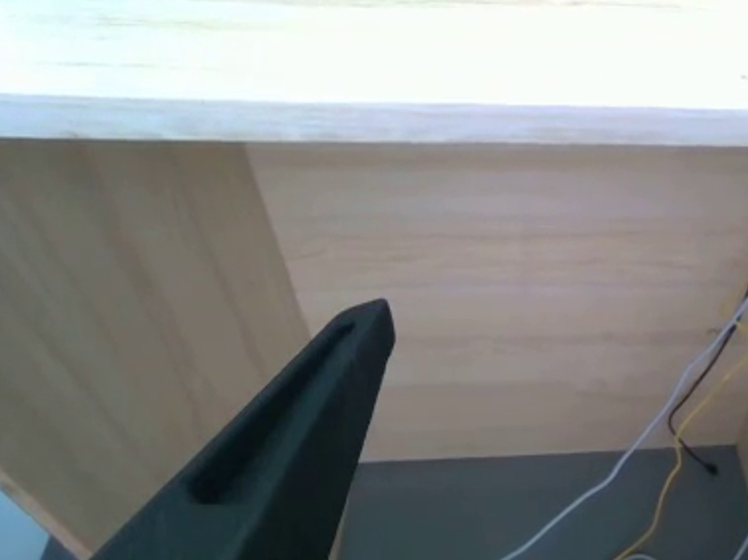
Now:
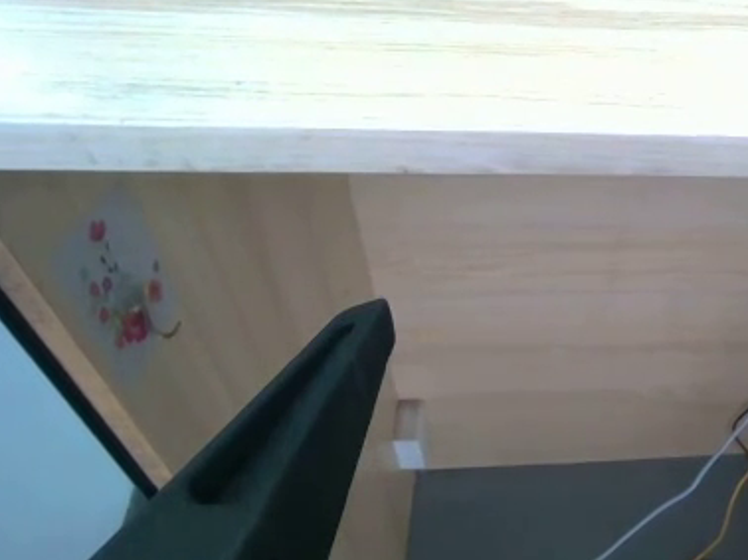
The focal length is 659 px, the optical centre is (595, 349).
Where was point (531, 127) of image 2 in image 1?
[207, 87]
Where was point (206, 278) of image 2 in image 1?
[31, 251]
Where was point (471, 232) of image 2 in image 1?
[380, 222]
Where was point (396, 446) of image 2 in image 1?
hidden
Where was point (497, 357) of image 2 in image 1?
[422, 347]
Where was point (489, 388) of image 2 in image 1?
[418, 379]
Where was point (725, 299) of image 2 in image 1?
[643, 290]
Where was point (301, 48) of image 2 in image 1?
[27, 15]
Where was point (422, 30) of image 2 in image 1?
[164, 2]
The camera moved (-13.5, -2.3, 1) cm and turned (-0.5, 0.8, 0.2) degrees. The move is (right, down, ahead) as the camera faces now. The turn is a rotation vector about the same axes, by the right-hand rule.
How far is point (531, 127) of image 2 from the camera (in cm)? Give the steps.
In image 1: (207, 87)
Lens distortion: small
Corrected for the turn = (207, 87) rotated by (0.5, -0.8, -0.2) degrees = (192, 79)
Shift in x = 192 − 531 = -339 px
Pixels from centre = 192 − 595 = -403 px
Depth = (focal length × move right − pixels from centre × move ahead) / shift = (659 × (-13.5) − (-403) × 1) / (-339) = (-8896.5 − (-403)) / (-339) = -8493.5 / (-339) = 25.1 cm
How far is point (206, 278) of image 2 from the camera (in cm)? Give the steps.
In image 1: (31, 251)
Lens distortion: small
Corrected for the turn = (31, 251) rotated by (0.5, -0.8, -0.2) degrees = (14, 246)
Shift in x = 14 − 206 = -192 px
Pixels from centre = 14 − 595 = -581 px
Depth = (focal length × move right − pixels from centre × move ahead) / shift = (659 × (-13.5) − (-581) × 1) / (-192) = (-8896.5 − (-581)) / (-192) = -8315.5 / (-192) = 43.3 cm
